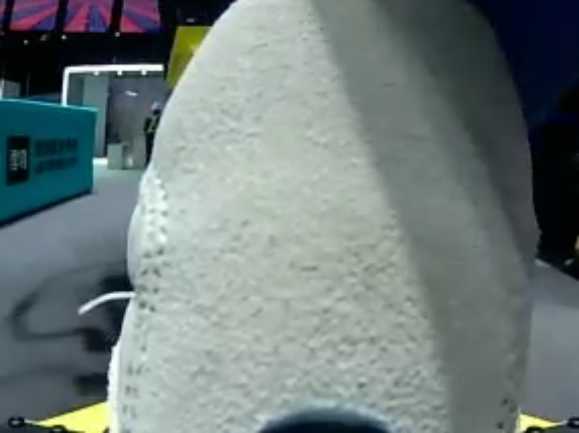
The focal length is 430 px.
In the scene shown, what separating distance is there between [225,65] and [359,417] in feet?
0.154

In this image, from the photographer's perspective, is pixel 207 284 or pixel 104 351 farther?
pixel 104 351

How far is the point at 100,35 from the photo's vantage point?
15.775 ft

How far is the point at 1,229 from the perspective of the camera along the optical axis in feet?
1.290

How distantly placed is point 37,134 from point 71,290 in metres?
0.317

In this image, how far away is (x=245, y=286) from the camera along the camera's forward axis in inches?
1.89

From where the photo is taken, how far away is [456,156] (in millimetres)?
50

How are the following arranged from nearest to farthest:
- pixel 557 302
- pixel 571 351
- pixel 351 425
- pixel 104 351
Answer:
1. pixel 351 425
2. pixel 104 351
3. pixel 571 351
4. pixel 557 302

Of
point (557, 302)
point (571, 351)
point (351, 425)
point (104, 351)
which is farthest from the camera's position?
point (557, 302)

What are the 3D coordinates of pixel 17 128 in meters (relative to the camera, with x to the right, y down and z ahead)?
(-0.317, -0.108, 0.420)

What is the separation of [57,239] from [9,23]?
5893 millimetres

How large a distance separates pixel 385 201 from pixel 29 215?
21.00 inches

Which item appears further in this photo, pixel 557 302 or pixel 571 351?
pixel 557 302

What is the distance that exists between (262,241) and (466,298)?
0.025m

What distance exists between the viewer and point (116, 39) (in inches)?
192.71

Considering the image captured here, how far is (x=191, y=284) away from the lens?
49 millimetres

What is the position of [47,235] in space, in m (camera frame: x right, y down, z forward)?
(-0.245, 0.015, 0.385)

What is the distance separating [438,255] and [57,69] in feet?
19.209

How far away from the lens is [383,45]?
0.053 m

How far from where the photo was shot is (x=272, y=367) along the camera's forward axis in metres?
0.046

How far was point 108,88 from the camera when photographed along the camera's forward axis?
463.6 cm

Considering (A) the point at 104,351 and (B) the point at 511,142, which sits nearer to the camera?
(B) the point at 511,142

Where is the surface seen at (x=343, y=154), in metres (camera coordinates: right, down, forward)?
(0.006, -0.007, 0.050)
